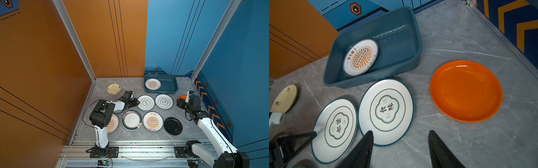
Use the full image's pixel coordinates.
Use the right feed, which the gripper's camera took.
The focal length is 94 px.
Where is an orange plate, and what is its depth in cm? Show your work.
Location: (466, 91)
Opposite edges: (457, 120), (475, 62)
Span in pixels = √((475 − 457)² + (120 − 62)²) = 61 px
True span ≈ 14.8 cm
Distance = focal length × true span / span in pixels = 94 × 14.8 / 61 = 22.8 cm
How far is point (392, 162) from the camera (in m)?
0.234
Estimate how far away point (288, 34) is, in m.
0.420
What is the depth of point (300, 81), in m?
0.502
